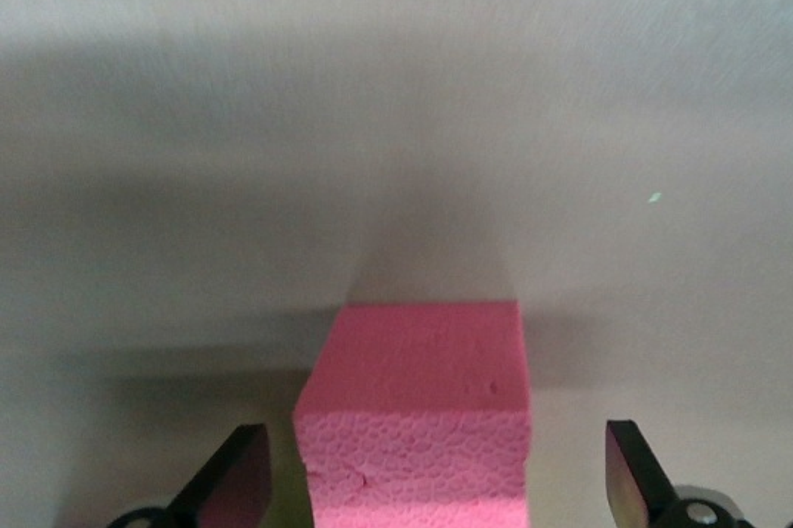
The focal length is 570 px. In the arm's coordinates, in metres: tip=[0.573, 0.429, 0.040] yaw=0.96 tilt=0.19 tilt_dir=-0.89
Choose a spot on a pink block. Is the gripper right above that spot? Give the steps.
Pink block: pixel (421, 431)
Spot straight below the gripper: (438, 432)
Gap right in the image ≈ -0.001 m
Gap up in the image ≈ 0.017 m
Image right, in the arm's axes = (cos(yaw), sin(yaw)) = (cos(0.96), sin(0.96)) = (0.574, 0.819)
Image up, in the arm's axes = (-sin(yaw), cos(yaw)) = (-0.819, 0.574)
Move = gap right · image right + gap up · image up = -0.001 · (0.574, 0.819) + 0.017 · (-0.819, 0.574) = (-0.014, 0.009) m
New position = tip + move = (0.573, 0.429) + (-0.014, 0.009) = (0.559, 0.438) m
Length of the move = √((-0.014)² + 0.009²) = 0.017 m
Lined up (within 0.02 m)? 0.017 < 0.02, so yes
